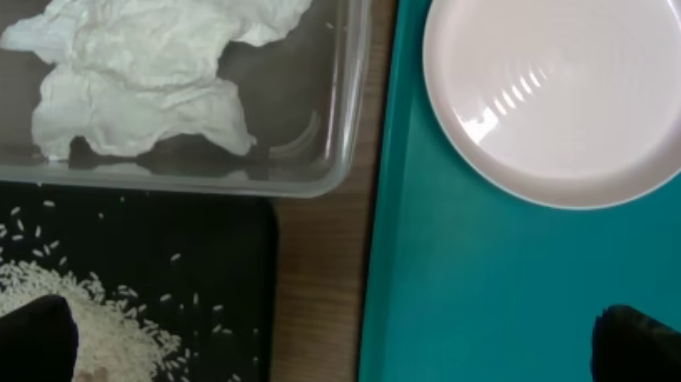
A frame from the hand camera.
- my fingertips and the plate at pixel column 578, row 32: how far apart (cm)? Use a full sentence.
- Measured from the fingertips, the plate at pixel column 578, row 32 is 31.3 cm away.
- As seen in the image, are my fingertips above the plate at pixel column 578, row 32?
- No.
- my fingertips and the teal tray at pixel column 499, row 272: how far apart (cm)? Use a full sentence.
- Measured from the fingertips, the teal tray at pixel column 499, row 272 is 27.8 cm away.
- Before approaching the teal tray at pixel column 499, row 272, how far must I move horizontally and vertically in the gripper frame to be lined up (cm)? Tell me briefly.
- Go 10.4 cm right and 15.9 cm down.
